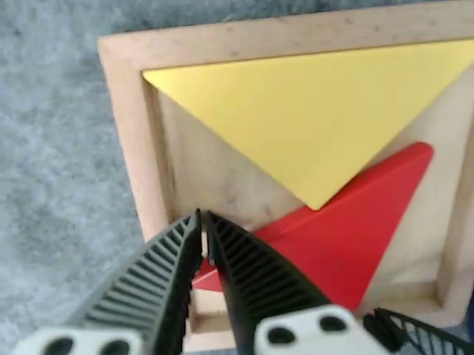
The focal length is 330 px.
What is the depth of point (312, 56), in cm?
9.0
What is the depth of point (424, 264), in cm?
13.4
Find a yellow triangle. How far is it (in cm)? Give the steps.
Pixel: (312, 116)
Opposite edges: (308, 54), (322, 204)
Apparent span = sqrt((322 - 308)^2 + (204 - 54)^2) = 151 px
Real span: about 4.7 cm
Depth = focal length * real span / apparent span = 330 * 4.7 / 151 = 10.3 cm
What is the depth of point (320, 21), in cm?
8.7
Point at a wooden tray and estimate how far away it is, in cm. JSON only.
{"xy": [183, 169], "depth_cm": 11.1}
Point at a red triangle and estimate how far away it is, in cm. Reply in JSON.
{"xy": [336, 243], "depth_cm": 11.9}
